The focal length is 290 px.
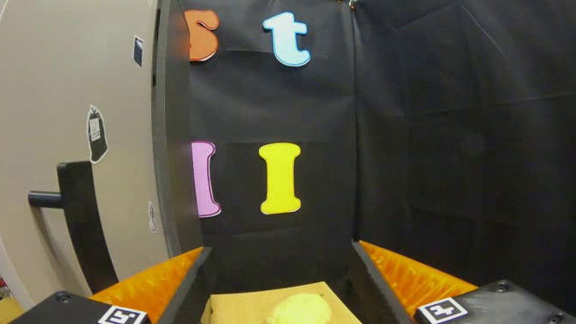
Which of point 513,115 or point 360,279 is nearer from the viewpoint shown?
point 360,279

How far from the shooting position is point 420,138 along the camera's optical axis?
0.839 metres

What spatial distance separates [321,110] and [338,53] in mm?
313

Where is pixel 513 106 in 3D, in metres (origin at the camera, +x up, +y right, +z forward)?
(0.126, 0.562, 0.511)

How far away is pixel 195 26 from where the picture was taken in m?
0.908

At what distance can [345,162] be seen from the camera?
1141mm

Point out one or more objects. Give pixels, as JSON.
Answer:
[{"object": "door", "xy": [64, 90]}]

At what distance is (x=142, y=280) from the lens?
4.08 inches

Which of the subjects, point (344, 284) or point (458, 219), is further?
point (344, 284)

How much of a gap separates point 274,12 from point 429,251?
3.948 feet

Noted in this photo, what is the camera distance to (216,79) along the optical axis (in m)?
0.959

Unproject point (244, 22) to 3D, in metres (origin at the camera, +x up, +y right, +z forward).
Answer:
(0.633, -0.173, 0.981)

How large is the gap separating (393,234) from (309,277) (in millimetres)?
417

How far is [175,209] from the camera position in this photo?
422mm

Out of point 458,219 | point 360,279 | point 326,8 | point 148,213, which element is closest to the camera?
point 360,279

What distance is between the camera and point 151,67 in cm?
38.1

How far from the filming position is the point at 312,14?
1.082 metres

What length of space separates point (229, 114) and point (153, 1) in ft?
2.121
